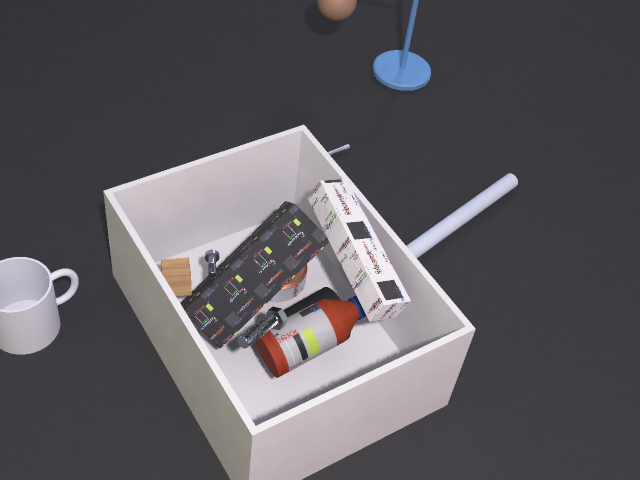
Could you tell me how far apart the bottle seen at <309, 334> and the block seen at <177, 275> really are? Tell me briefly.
Just about 196 millimetres.
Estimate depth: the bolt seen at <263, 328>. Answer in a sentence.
The depth is 1095 millimetres.
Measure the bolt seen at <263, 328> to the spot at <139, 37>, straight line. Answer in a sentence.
It comes to 790 millimetres.
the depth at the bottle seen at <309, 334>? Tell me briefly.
Close to 1126 millimetres.
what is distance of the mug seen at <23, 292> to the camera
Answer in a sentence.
Its depth is about 1241 millimetres.
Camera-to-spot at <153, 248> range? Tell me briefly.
About 1296 millimetres.
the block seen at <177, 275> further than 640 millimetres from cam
yes
